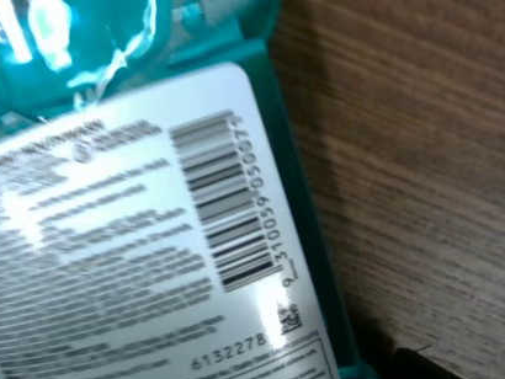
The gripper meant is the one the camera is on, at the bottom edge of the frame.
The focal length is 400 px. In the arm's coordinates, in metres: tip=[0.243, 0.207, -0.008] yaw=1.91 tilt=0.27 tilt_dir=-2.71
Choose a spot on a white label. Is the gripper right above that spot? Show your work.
White label: at (109, 225)
Going straight down, the gripper lands at: (205, 357)
Offset right in the image ≈ -0.013 m
Offset up in the image ≈ 0.039 m
Image right, in the arm's axes = (cos(yaw), sin(yaw)) = (cos(1.91), sin(1.91)) = (-0.333, 0.943)
Image up, in the arm's axes = (-sin(yaw), cos(yaw)) = (-0.943, -0.333)
Move = offset right × image right + offset up × image up = -0.013 × (-0.333, 0.943) + 0.039 × (-0.943, -0.333) = (-0.032, -0.025) m
Target = tip + move = (0.243, 0.207) + (-0.032, -0.025) = (0.211, 0.182) m
Length of the move = √((-0.032)² + (-0.025)²) = 0.041 m
Lined up (within 0.02 m)? 0.041 ≥ 0.02, so no
